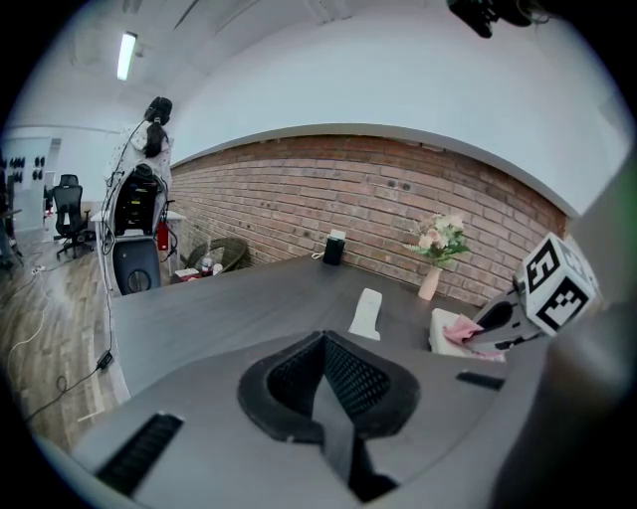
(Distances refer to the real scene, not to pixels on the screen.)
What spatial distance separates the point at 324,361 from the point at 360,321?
191mm

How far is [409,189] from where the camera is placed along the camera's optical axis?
0.611 metres

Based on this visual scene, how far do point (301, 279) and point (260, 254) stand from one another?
0.692m

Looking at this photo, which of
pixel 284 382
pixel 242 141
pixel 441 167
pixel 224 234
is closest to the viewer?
pixel 284 382

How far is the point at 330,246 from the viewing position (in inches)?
26.04

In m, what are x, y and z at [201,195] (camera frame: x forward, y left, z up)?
(1.362, 1.328, 0.677)

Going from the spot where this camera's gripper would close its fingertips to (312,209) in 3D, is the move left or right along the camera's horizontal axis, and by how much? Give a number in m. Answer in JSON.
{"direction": "left", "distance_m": 0.053}

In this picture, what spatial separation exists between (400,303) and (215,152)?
199.6 cm

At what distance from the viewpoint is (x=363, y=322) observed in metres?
0.266

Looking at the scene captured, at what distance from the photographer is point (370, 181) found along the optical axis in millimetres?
681

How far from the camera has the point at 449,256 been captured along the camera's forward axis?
42.0 centimetres

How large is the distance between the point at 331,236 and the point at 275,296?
41.9 cm

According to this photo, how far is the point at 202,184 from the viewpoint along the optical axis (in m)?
1.345

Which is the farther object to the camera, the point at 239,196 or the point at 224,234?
the point at 224,234

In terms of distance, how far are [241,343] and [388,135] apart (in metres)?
0.897

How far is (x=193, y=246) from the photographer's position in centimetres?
152.4

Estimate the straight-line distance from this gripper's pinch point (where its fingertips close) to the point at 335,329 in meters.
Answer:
0.172

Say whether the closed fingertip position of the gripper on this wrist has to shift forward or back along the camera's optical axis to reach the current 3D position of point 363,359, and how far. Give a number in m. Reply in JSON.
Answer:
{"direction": "back", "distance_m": 0.044}

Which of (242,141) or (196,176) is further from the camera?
(196,176)

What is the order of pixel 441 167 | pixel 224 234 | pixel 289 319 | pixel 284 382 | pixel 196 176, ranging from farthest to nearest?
pixel 196 176, pixel 224 234, pixel 441 167, pixel 289 319, pixel 284 382

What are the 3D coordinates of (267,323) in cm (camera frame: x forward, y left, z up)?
(23.3, 8.9, -11.5)

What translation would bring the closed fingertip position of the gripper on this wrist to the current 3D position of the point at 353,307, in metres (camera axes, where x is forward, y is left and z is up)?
(0.244, -0.075, -0.076)

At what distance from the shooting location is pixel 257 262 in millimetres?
1044

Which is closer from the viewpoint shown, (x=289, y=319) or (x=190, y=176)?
(x=289, y=319)

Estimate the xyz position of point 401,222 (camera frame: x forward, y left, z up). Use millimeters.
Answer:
(646, -382, 157)

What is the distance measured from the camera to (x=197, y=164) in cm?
139.7

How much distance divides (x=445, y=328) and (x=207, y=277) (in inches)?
20.20
